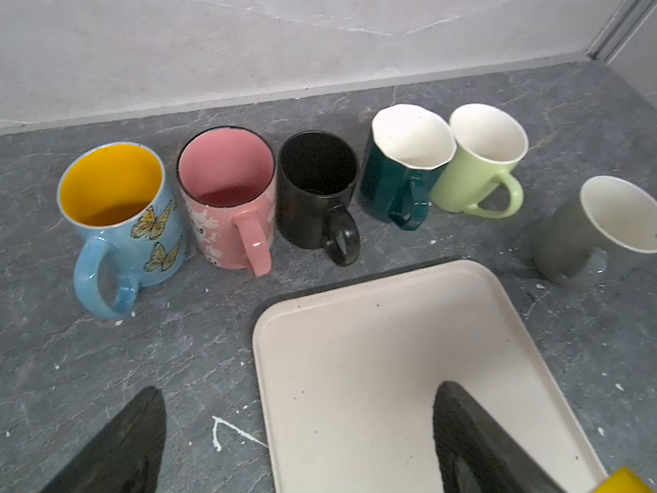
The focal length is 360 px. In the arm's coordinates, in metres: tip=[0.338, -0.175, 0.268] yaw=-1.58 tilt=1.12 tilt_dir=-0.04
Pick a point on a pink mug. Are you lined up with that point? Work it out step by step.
Pink mug: at (227, 161)
Spot straight below the gripper: (276, 472)
Gap right in the picture ≈ -0.058 m
Gap up in the picture ≈ 0.231 m
Picture right, in the arm's axes = (cos(yaw), sin(yaw)) = (cos(-1.58), sin(-1.58)) = (-0.009, -1.000)
Picture up, in the arm's axes = (-sin(yaw), cos(yaw)) = (1.000, -0.009)
Move = gap right × picture right + gap up × picture up = -0.058 × (-0.009, -1.000) + 0.231 × (1.000, -0.009) = (0.232, 0.056) m
Target = tip + move = (0.338, -0.175) + (0.232, 0.056) = (0.570, -0.119) m
Length of the move = √(0.232² + 0.056²) = 0.239 m
Lined up (within 0.02 m)? 0.239 ≥ 0.02, so no
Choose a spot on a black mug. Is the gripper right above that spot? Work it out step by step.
Black mug: at (316, 224)
Spot straight below the gripper: (276, 472)
Gap right in the picture ≈ 0.033 m
Gap up in the picture ≈ 0.192 m
Picture right, in the arm's axes = (cos(yaw), sin(yaw)) = (cos(-1.58), sin(-1.58)) = (-0.009, -1.000)
Picture up, in the arm's axes = (-sin(yaw), cos(yaw)) = (1.000, -0.009)
Move = gap right × picture right + gap up × picture up = 0.033 × (-0.009, -1.000) + 0.192 × (1.000, -0.009) = (0.192, -0.035) m
Target = tip + move = (0.338, -0.175) + (0.192, -0.035) = (0.530, -0.210) m
Length of the move = √(0.192² + (-0.035)²) = 0.195 m
Lined up (within 0.02 m)? 0.195 ≥ 0.02, so no
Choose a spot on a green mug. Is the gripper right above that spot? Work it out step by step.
Green mug: at (491, 136)
Spot straight below the gripper: (276, 472)
Gap right in the picture ≈ 0.232 m
Gap up in the picture ≈ 0.289 m
Picture right, in the arm's axes = (cos(yaw), sin(yaw)) = (cos(-1.58), sin(-1.58)) = (-0.009, -1.000)
Picture up, in the arm's axes = (-sin(yaw), cos(yaw)) = (1.000, -0.009)
Move = gap right × picture right + gap up × picture up = 0.232 × (-0.009, -1.000) + 0.289 × (1.000, -0.009) = (0.287, -0.235) m
Target = tip + move = (0.338, -0.175) + (0.287, -0.235) = (0.625, -0.410) m
Length of the move = √(0.287² + (-0.235)²) = 0.371 m
Lined up (within 0.02 m)? 0.371 ≥ 0.02, so no
